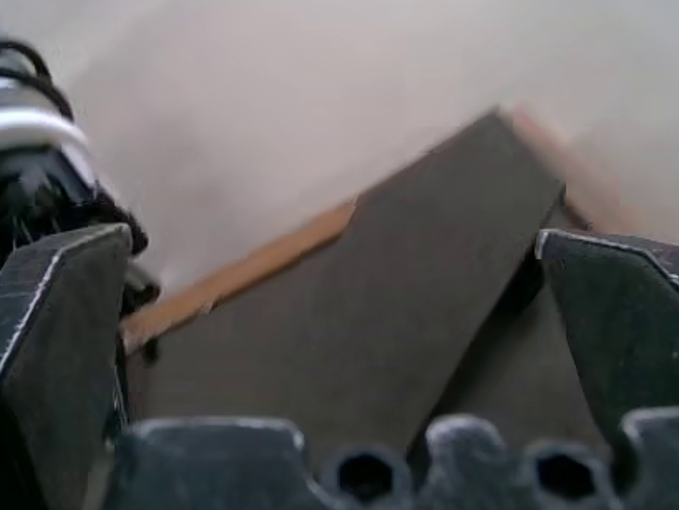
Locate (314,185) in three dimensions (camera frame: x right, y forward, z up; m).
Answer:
(-0.009, 0.234, 0.025)

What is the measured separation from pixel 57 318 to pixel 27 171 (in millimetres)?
167

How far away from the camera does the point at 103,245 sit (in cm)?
8.8

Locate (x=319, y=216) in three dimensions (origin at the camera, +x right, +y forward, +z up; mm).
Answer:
(-7, 208, 12)

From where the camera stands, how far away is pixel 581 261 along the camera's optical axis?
0.09 m

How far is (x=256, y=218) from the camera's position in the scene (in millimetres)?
239

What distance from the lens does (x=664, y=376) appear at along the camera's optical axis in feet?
0.25

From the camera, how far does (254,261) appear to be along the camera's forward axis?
0.21 meters

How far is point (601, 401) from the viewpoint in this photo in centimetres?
9.1

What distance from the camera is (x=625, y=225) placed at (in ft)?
0.56

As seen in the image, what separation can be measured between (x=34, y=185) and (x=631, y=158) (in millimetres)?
183

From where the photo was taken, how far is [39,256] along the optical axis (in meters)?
0.08

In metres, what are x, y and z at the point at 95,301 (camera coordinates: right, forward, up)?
(-0.032, 0.083, -0.006)

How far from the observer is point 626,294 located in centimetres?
8.3

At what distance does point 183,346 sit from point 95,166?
0.08 metres
